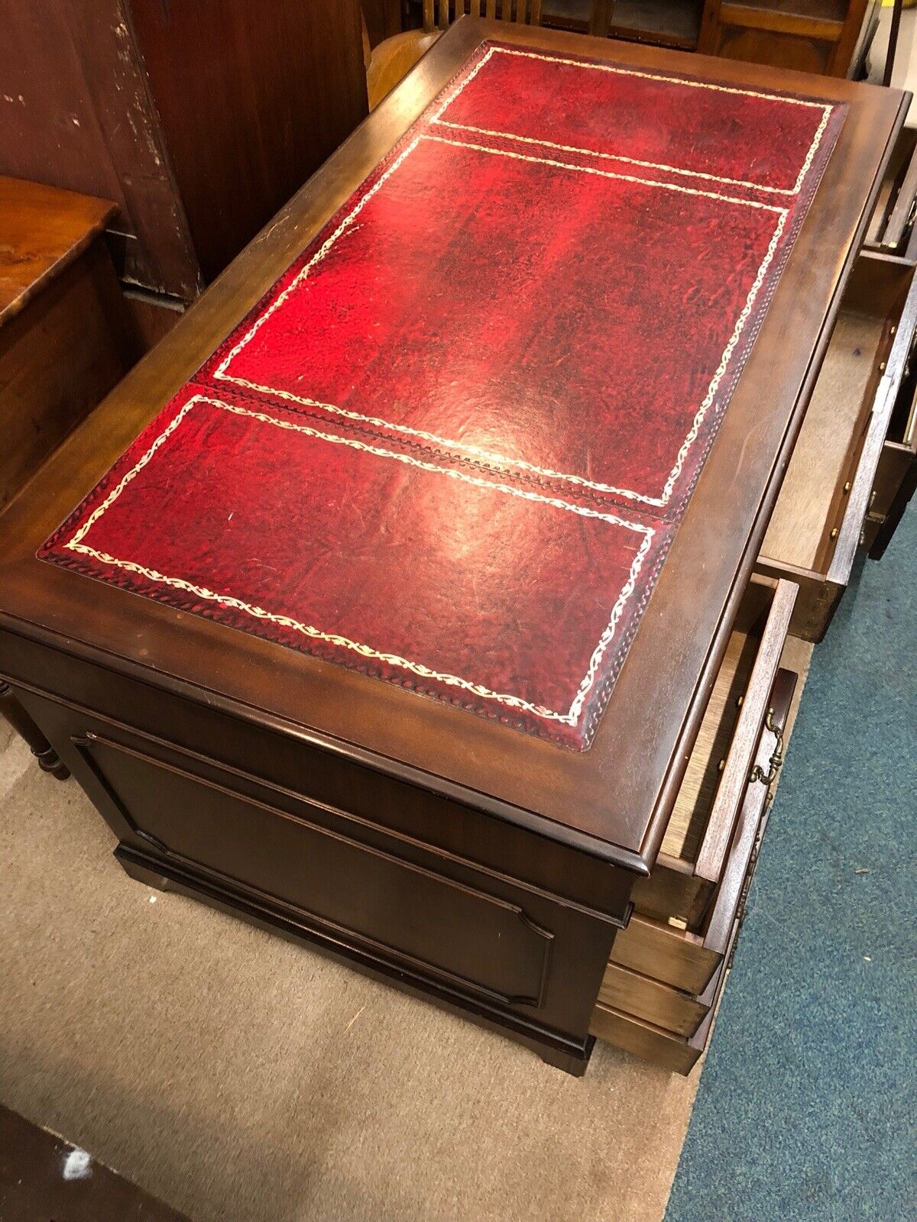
> Does the red leather panel insert at (480, 392) measure less than 0.4 meters from side to side? Reply YES or NO.
NO
> I'm curious how long the raised wooden panel at (328, 875) is.
0.60 meters end to end.
> Determine the distance from the red leather panel insert at (480, 392) to the raised wooden panel at (328, 875).
Looks like 0.58 meters.
